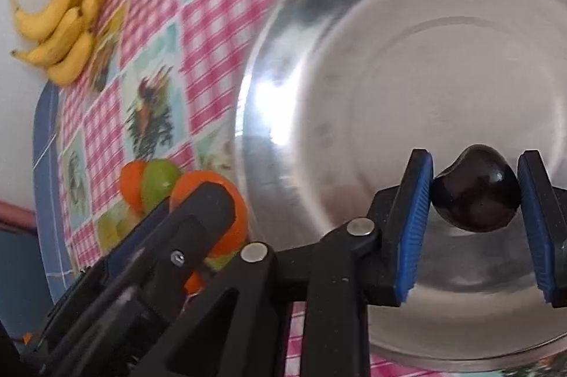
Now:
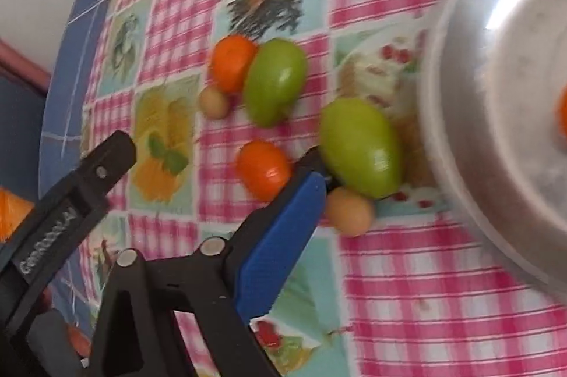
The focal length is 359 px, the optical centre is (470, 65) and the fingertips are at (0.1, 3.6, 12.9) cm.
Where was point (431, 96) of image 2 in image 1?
[243, 194]
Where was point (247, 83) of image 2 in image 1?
[144, 203]
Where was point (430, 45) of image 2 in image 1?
[234, 145]
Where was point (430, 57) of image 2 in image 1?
[236, 157]
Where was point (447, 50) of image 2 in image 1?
[247, 146]
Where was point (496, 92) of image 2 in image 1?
[302, 168]
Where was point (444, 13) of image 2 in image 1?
[238, 111]
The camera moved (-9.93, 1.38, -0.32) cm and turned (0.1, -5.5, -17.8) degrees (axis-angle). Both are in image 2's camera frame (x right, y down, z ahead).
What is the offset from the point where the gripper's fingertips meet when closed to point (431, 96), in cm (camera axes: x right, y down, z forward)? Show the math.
In image 1: (243, 194)
Lens distortion: too large to triangulate
Depth by eye ~ 16.1 cm
Right of the camera = (x - centre x) * depth / focal length = (431 - 470) * 16.1 / 359 = -1.7 cm
Down from the camera = (y - centre y) * depth / focal length = (96 - 65) * 16.1 / 359 = 1.4 cm
Offset = (right, down, depth) - fingertips = (-1.7, 1.4, 16.1) - (0.1, 3.6, 12.9) = (-1.8, -2.2, 3.2) cm
Would the fingertips close on that exact spot? no
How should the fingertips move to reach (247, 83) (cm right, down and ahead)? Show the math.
In image 1: (144, 203)
Lens distortion: too large to triangulate
Depth by eye ~ 18.3 cm
Right of the camera ~ -13.2 cm
Down from the camera ~ 1.1 cm
Offset = (right, down, depth) - fingertips = (-13.2, 1.1, 18.3) - (0.1, 3.6, 12.9) = (-13.3, -2.5, 5.4) cm
Would the fingertips close on that exact spot? no
